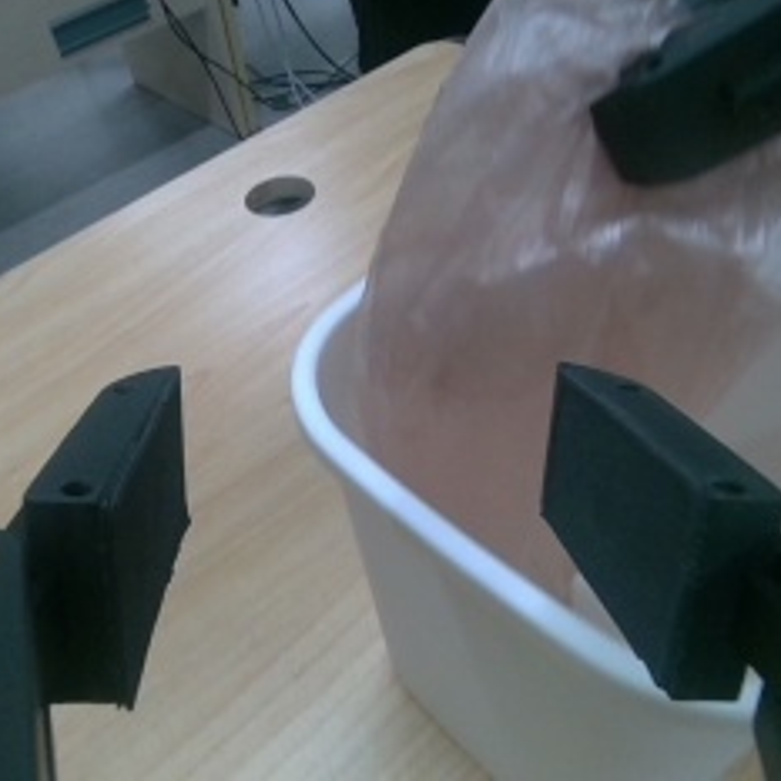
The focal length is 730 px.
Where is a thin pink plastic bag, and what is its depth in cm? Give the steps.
Position in the image: (544, 266)
Endpoints: (413, 162), (733, 376)
Size in pixels = √((733 - 413)² + (376 - 162)²) = 385 px
Real size ≈ 7.7 cm
Depth = focal length × real size / size in pixels = 730 × 7.7 / 385 = 14.6 cm
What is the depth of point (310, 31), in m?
2.010
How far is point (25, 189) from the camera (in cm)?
185.6
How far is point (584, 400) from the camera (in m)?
0.089
